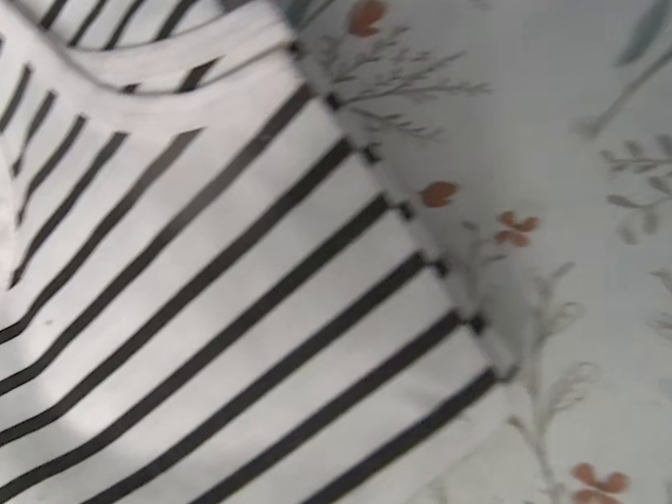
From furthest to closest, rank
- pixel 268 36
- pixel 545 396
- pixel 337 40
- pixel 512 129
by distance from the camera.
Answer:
pixel 337 40
pixel 512 129
pixel 545 396
pixel 268 36

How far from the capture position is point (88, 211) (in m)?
0.20

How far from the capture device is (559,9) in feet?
0.75

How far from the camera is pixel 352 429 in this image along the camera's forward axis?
181 mm

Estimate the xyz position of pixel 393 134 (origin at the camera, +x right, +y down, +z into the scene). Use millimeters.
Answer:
(17, -40, 237)

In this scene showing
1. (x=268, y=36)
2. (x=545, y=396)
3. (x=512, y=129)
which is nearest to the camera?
(x=268, y=36)

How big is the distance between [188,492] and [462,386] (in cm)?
8.8

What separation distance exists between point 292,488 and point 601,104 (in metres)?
0.15

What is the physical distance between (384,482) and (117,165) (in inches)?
5.06

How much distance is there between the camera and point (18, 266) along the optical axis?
207 millimetres

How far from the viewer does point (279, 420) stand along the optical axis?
0.599 ft

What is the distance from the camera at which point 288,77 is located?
0.18 meters

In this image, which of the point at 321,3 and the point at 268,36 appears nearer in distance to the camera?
the point at 268,36

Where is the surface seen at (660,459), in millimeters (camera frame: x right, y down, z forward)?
(85, 55, 193)

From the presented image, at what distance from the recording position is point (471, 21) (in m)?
0.24

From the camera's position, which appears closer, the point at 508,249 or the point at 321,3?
the point at 508,249

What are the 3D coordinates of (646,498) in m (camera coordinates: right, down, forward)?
(0.082, 0.065, 0.191)

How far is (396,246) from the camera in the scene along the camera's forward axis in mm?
180

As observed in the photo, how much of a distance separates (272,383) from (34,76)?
14.3cm

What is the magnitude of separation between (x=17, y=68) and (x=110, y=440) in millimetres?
140

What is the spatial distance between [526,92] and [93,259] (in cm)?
15.5

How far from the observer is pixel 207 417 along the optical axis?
18.4 cm

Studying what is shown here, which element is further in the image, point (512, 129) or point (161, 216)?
point (512, 129)
